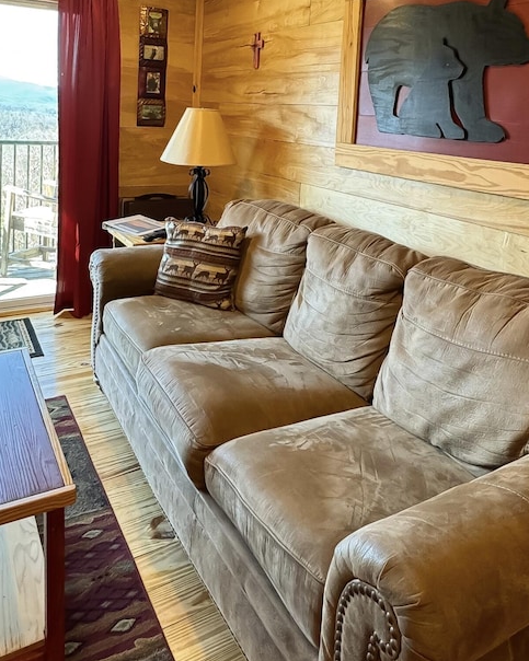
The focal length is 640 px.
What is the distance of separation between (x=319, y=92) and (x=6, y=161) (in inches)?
102

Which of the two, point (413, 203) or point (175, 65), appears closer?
point (413, 203)

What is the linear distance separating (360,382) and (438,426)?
438 millimetres

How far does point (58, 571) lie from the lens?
144 centimetres

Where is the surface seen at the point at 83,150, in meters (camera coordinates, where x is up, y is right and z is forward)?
(1.10, -1.10, 4.01)

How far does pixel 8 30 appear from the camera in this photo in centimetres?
402

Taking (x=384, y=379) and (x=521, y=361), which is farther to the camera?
(x=384, y=379)

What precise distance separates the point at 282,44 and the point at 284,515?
269cm

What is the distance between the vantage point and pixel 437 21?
229cm

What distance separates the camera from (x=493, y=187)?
213 cm

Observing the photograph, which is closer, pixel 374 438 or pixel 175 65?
pixel 374 438

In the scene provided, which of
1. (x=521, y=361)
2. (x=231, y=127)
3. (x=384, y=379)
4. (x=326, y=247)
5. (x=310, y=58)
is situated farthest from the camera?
(x=231, y=127)

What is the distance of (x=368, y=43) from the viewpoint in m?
2.66

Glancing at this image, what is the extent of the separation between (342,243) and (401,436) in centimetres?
90

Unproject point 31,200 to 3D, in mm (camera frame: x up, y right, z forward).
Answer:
(939, -1695, 4752)

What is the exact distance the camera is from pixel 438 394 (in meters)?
1.74

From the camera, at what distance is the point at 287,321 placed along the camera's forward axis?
2591 millimetres

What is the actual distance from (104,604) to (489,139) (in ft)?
6.14

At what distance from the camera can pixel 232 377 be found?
81.6 inches

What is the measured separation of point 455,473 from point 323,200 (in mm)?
1766

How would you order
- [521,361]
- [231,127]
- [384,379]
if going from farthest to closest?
[231,127] > [384,379] > [521,361]

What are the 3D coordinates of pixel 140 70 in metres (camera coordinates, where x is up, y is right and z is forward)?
(1.65, -0.79, 4.19)

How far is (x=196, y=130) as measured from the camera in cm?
347
